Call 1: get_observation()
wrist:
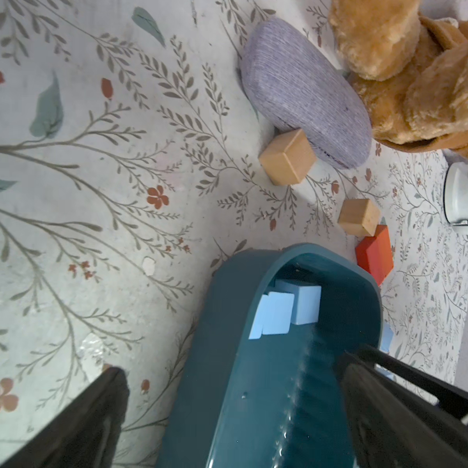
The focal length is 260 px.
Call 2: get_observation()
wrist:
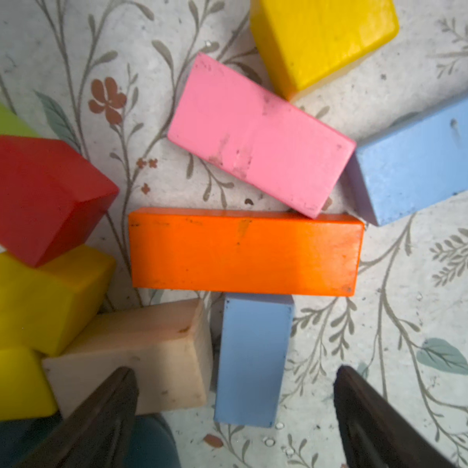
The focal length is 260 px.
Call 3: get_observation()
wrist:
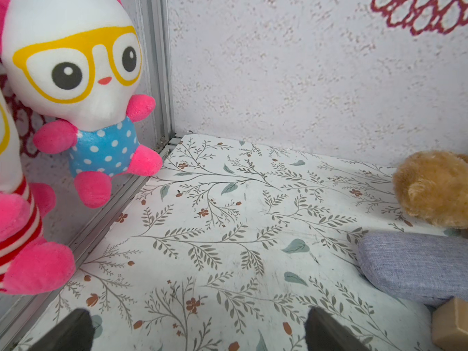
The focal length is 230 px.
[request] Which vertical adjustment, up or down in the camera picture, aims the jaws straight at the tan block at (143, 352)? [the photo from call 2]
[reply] Up.
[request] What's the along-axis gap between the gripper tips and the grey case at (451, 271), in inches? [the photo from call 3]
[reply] 3.1 in.
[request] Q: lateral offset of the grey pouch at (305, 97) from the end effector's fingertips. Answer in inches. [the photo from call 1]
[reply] Right by 1.9 in.
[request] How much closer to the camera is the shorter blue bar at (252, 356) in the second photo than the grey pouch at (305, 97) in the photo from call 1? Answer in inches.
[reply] 3.1 in.
